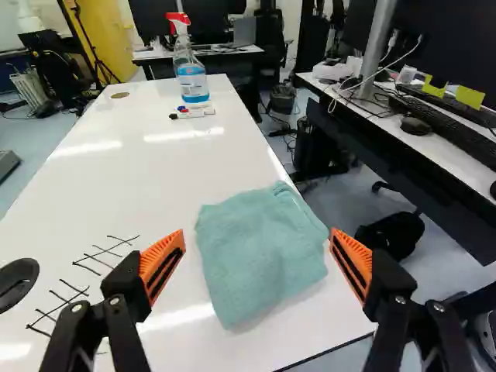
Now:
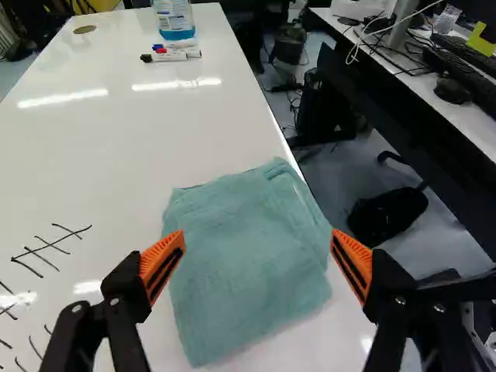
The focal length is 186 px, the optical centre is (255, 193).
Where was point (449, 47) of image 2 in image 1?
[411, 93]
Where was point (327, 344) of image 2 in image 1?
[329, 315]
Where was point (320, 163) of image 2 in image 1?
[319, 195]
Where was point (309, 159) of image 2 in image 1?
[309, 192]
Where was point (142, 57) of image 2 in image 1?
[170, 116]
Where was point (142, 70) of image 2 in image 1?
[169, 124]
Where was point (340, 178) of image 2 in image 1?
[339, 208]
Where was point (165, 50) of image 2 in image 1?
[187, 110]
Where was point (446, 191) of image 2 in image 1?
[428, 207]
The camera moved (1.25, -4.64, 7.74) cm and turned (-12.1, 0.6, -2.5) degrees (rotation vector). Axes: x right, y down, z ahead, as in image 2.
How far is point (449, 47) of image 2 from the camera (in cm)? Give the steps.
Same point in image 1: (411, 93)
Lens distortion: too large to triangulate
Depth by eye ≈ 58.6 cm
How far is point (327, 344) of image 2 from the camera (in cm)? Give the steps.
Same point in image 1: (329, 315)
Lens distortion: small
With the camera's turn undone = (329, 315) rotated by (12.1, -0.6, 2.5) degrees = (315, 267)
Parallax in y = 267 − 344 = -77 px
Pixels from centre = 267 − 193 = 74 px
Depth = (focal length × move down − pixels from centre × move ahead) / parallax = (186 × (-4.64) − 74 × 7.74) / (-77) = (-863.04 − 572.76) / (-77) = -1435.8 / (-77) = 18.6 cm
